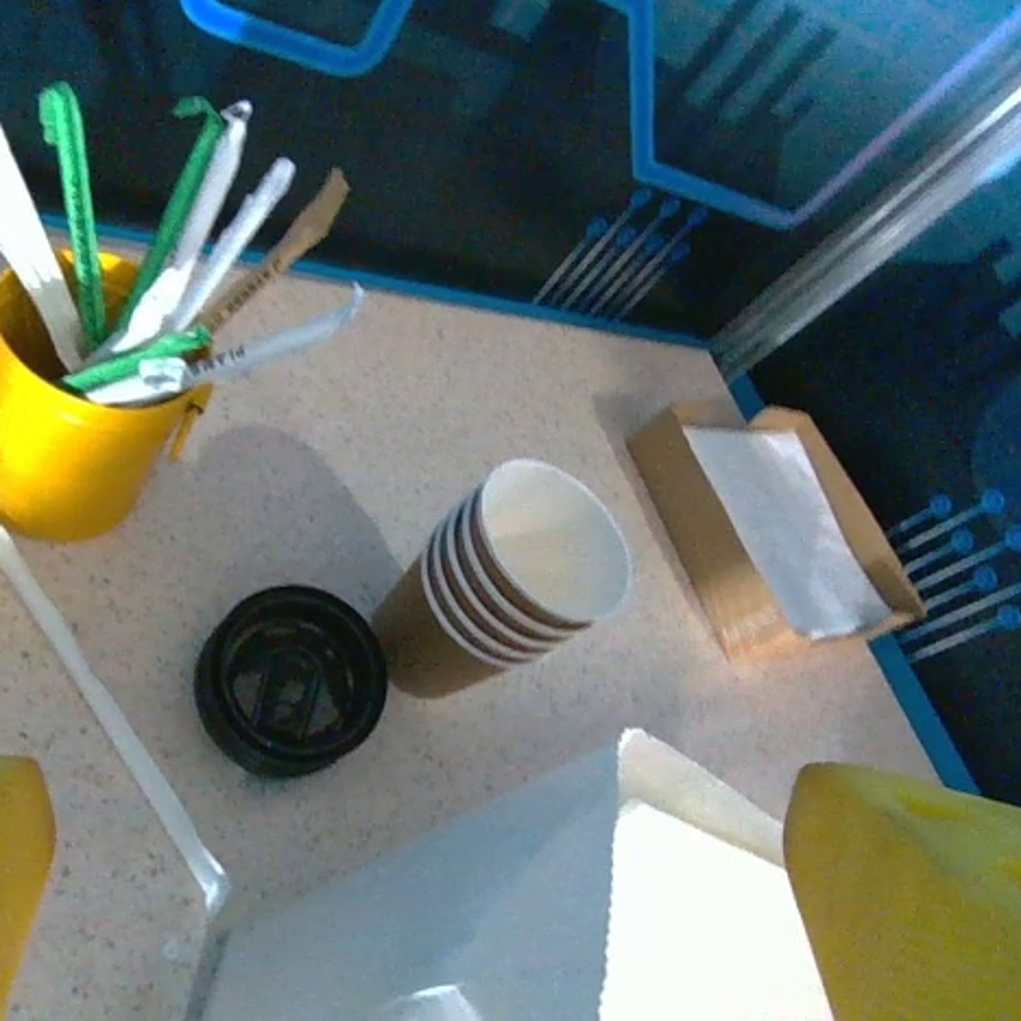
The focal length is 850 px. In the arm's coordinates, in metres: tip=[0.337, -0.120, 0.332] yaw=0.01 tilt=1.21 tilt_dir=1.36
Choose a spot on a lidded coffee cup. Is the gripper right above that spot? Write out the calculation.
Lidded coffee cup: pixel (289, 677)
Where the gripper would land: below the picture
Offset right in the picture ≈ 0.093 m
Offset up in the picture ≈ 0.163 m
Picture right, in the arm's axes = (cos(yaw), sin(yaw)) = (cos(0.01), sin(0.01)) = (1.000, 0.010)
Picture up, in the arm's axes = (-sin(yaw), cos(yaw)) = (-0.010, 1.000)
Move = offset right * picture right + offset up * picture up = 0.093 * (1.000, 0.010) + 0.163 * (-0.010, 1.000) = (0.091, 0.164) m
Target = tip + move = (0.337, -0.120) + (0.091, 0.164) = (0.428, 0.044) m
Length of the move = sqrt(0.091^2 + 0.164^2) = 0.188 m
Lined up (within 0.02 m)? 0.188 >= 0.02, so no
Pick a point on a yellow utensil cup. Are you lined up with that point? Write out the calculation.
Yellow utensil cup: pixel (55, 433)
Where the gripper would land: below the picture
Offset right in the picture ≈ -0.048 m
Offset up in the picture ≈ 0.214 m
Picture right, in the arm's axes = (cos(yaw), sin(yaw)) = (cos(0.01), sin(0.01)) = (1.000, 0.010)
Picture up, in the arm's axes = (-sin(yaw), cos(yaw)) = (-0.010, 1.000)
Move = offset right * picture right + offset up * picture up = -0.048 * (1.000, 0.010) + 0.214 * (-0.010, 1.000) = (-0.050, 0.214) m
Target = tip + move = (0.337, -0.120) + (-0.050, 0.214) = (0.287, 0.094) m
Length of the move = sqrt((-0.050)^2 + 0.214^2) = 0.220 m
Lined up (within 0.02 m)? 0.220 >= 0.02, so no
